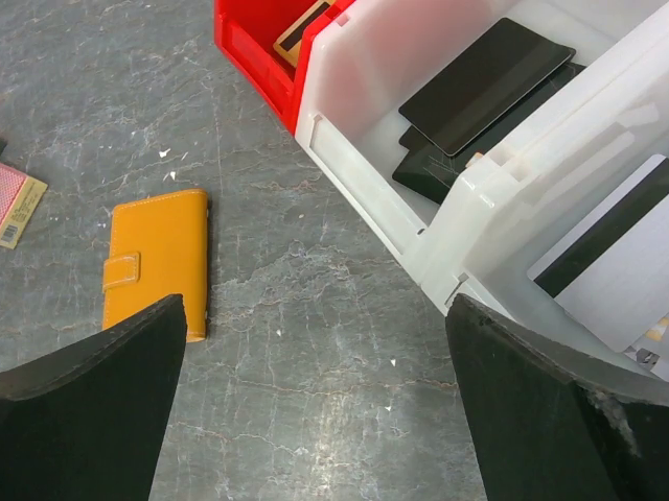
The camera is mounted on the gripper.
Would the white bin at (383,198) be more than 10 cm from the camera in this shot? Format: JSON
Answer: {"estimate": true}
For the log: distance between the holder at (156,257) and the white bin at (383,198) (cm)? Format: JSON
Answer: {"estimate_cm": 16.4}
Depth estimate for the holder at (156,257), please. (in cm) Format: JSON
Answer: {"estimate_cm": 30.0}
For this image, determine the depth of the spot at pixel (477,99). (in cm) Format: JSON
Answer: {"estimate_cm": 26.4}
